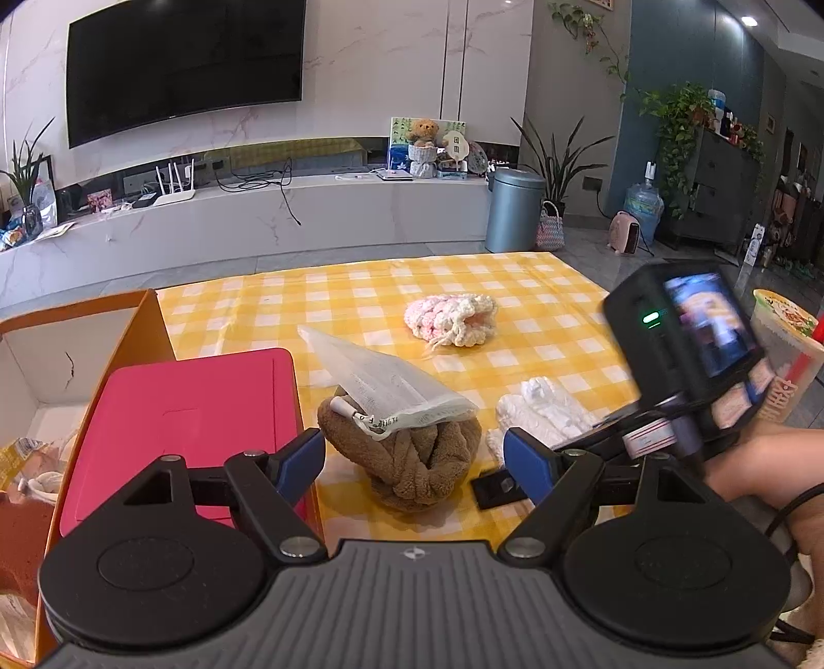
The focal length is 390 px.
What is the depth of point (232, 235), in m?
1.502
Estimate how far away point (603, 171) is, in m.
2.153
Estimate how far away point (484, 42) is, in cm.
150.2
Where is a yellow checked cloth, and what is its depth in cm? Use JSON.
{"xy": [553, 333], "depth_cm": 46.0}
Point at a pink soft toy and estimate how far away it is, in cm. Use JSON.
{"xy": [439, 319], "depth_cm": 40.0}
